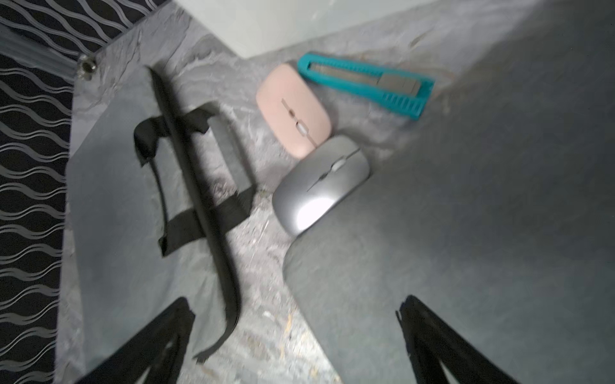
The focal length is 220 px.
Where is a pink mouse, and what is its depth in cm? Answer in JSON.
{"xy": [293, 109], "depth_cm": 21.5}
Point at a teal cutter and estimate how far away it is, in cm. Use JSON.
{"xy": [365, 83], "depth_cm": 20.0}
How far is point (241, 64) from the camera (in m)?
0.283
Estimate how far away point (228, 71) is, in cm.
29.2
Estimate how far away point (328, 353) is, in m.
0.181
